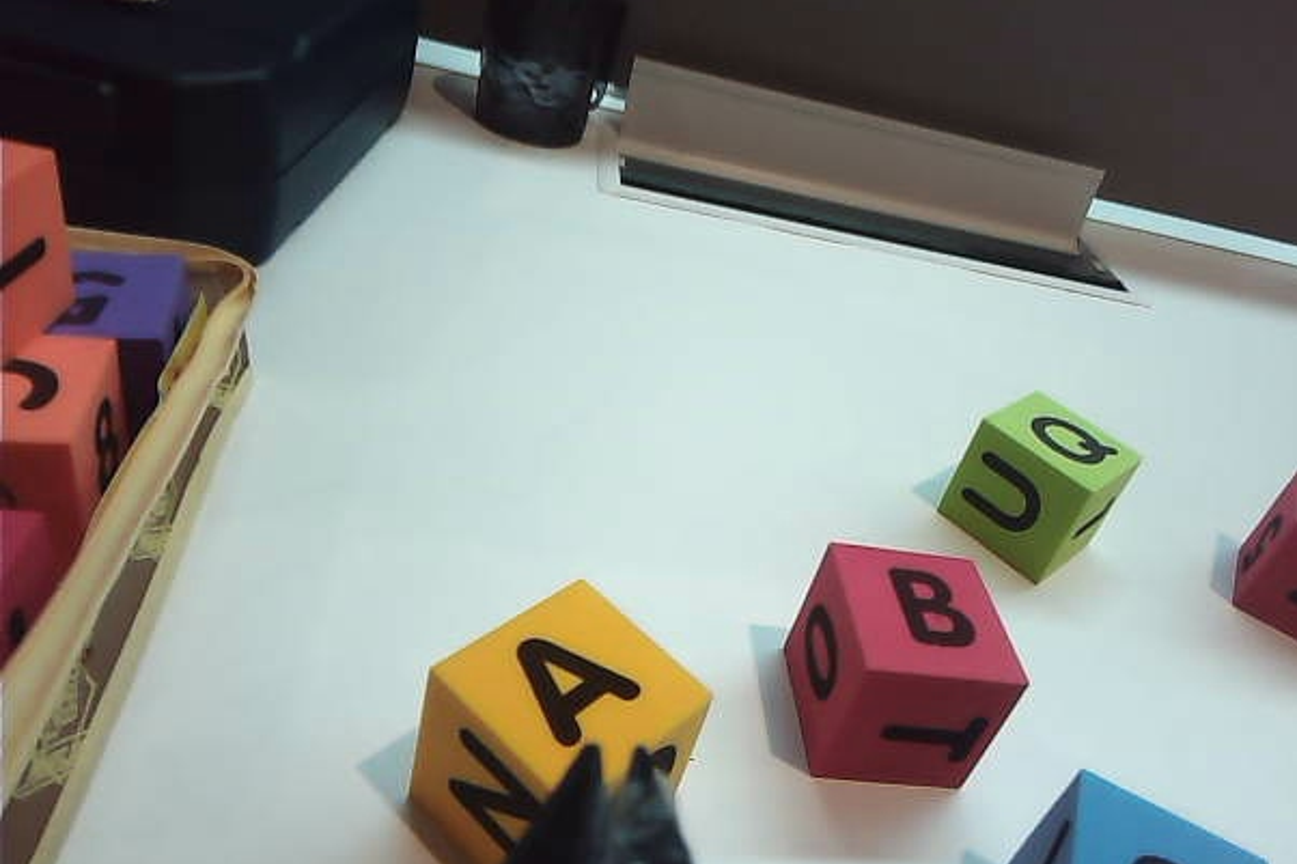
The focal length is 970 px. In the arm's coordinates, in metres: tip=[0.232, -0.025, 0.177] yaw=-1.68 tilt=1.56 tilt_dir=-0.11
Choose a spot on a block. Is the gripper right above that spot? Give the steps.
Block: at (556, 729)
Spot straight below the gripper: below the picture
Offset right in the picture ≈ -0.004 m
Offset up in the picture ≈ 0.094 m
Picture right, in the arm's axes = (cos(yaw), sin(yaw)) = (cos(-1.68), sin(-1.68)) = (-0.109, -0.994)
Picture up, in the arm's axes = (-sin(yaw), cos(yaw)) = (0.994, -0.109)
Move = offset right · picture right + offset up · picture up = -0.004 · (-0.109, -0.994) + 0.094 · (0.994, -0.109) = (0.094, -0.006) m
Goal = tip + move = (0.232, -0.025) + (0.094, -0.006) = (0.326, -0.031) m
Distance to move = √(0.094² + (-0.006)²) = 0.094 m
Lined up (within 0.02 m)? 0.094 ≥ 0.02, so no
